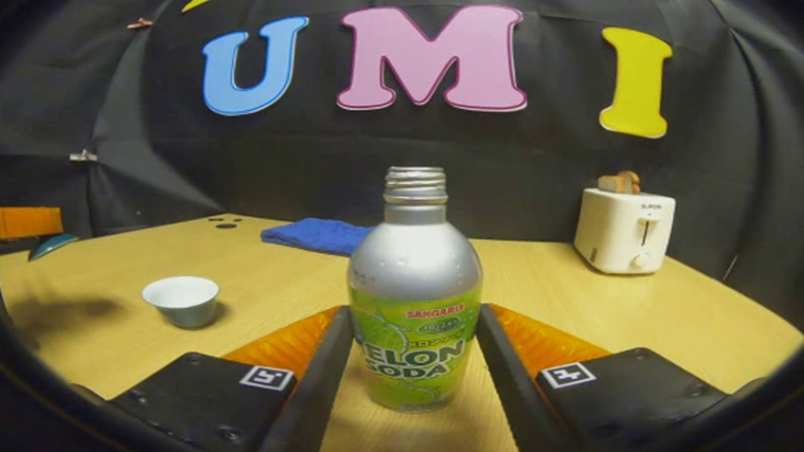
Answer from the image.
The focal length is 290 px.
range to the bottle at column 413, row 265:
112 mm
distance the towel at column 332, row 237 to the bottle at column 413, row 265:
466 mm
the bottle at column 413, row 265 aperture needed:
57 mm
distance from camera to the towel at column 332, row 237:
550 mm
